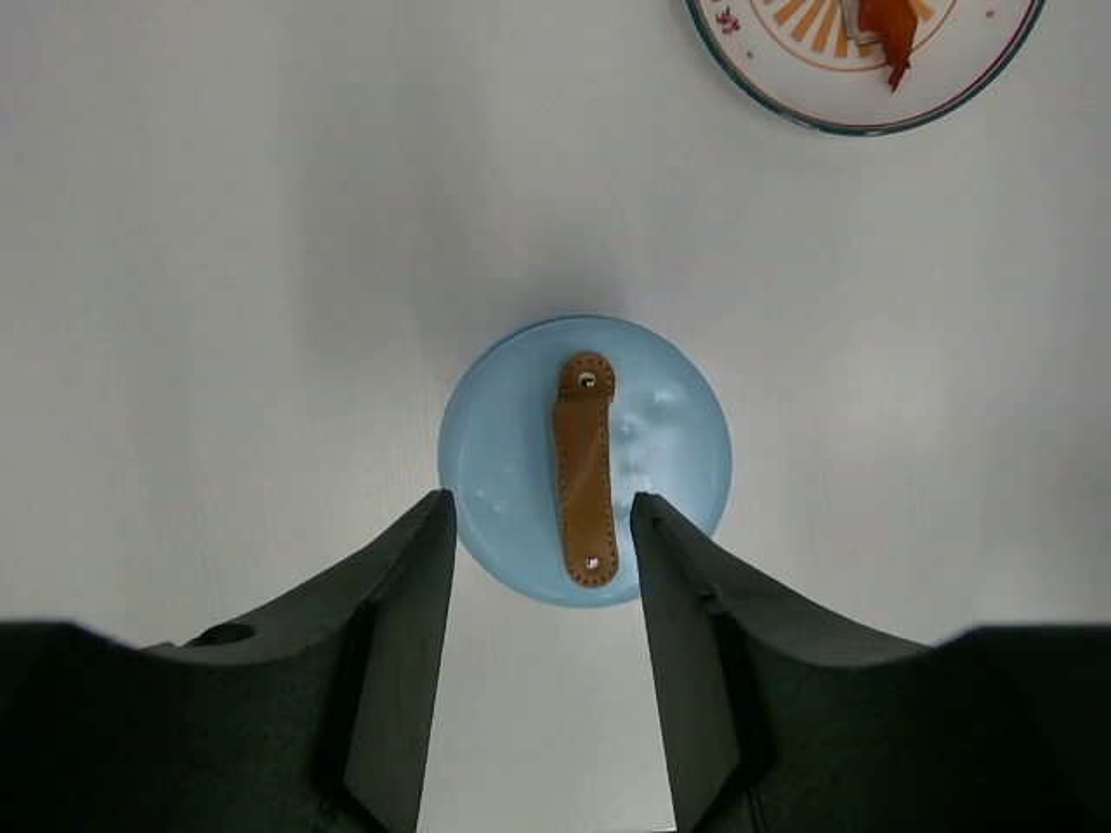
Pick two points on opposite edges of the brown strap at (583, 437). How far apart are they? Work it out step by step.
True size ≈ 8.1 cm
Edge pixels: (583, 353), (585, 585)
Size in the image = √((585 − 583)² + (585 − 353)²) = 232 px
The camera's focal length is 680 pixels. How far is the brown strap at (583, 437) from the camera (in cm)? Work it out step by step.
Distance from the camera = focal length × true size ÷ size in the image = 680 × 8.1 ÷ 232 = 23.7 cm
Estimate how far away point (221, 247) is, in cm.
37.7
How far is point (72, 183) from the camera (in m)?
0.37
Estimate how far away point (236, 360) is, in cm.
38.6
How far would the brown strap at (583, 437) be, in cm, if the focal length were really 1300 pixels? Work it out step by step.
Distance from the camera = focal length × true size ÷ size in the image = 1300 × 8.1 ÷ 232 = 45.4 cm
